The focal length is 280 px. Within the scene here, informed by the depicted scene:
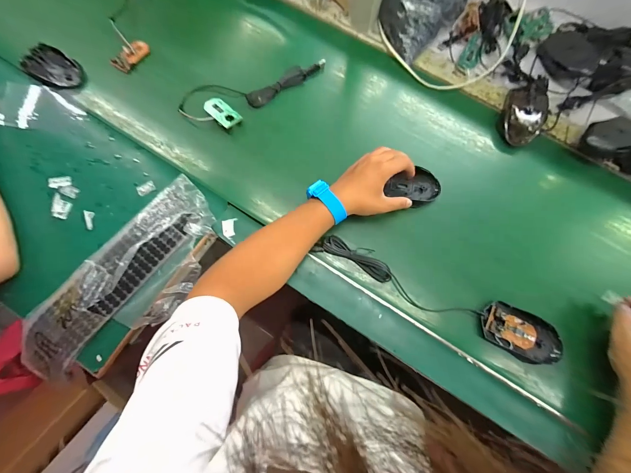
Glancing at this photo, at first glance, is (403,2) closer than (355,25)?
Yes

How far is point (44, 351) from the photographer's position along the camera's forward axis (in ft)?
1.26

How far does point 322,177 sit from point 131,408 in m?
0.46

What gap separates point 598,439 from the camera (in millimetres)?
370

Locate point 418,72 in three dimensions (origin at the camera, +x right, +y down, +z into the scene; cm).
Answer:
(19.2, -30.7, 51.5)

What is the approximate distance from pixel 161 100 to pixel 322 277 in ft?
1.69

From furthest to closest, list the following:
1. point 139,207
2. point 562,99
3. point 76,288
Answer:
point 562,99, point 139,207, point 76,288

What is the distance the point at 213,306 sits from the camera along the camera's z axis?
1.053 ft

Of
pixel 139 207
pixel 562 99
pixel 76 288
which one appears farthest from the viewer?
pixel 562 99

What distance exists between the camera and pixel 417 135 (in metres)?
0.48

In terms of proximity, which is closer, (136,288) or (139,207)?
(136,288)

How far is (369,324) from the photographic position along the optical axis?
399 millimetres

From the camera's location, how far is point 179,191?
434 mm

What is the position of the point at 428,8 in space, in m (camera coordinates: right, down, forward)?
(0.194, -0.395, 0.478)

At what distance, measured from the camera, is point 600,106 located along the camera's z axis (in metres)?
0.51

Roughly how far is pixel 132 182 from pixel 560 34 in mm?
819

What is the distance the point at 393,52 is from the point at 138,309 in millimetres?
612

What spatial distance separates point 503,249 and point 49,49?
906 mm

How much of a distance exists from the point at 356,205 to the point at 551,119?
419 millimetres

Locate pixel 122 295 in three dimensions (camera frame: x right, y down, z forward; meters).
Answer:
(-0.274, 0.084, 0.393)

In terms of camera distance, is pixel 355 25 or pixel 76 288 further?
pixel 355 25

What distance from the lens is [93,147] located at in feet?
1.49

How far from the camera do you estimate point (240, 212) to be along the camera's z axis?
1.440 ft
